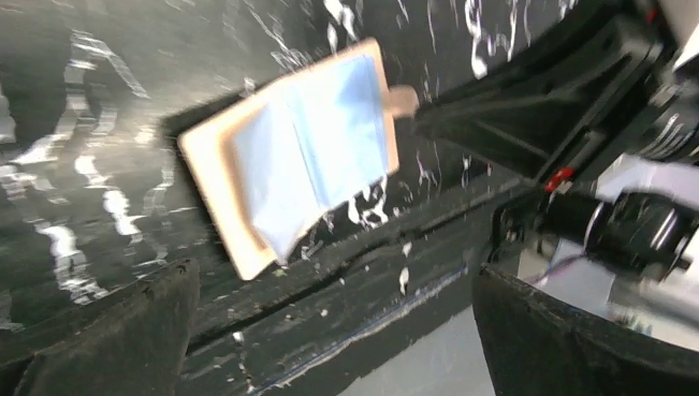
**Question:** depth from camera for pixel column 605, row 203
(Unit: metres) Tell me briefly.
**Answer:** The distance from the camera to pixel column 605, row 203 is 0.494 m.

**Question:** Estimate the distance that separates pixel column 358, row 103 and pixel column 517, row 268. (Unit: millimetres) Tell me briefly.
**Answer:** The 3D distance between pixel column 358, row 103 and pixel column 517, row 268 comes to 341 mm.

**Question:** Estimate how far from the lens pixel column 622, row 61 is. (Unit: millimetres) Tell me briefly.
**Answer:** The camera sees pixel column 622, row 61 at a depth of 217 mm.

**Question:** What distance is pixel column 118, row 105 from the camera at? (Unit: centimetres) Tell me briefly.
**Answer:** Pixel column 118, row 105 lies at roughly 24.4 cm from the camera.

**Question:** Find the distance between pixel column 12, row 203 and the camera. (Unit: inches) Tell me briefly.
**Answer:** The distance between the lens and pixel column 12, row 203 is 8.9 in.

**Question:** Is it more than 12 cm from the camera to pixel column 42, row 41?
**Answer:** yes

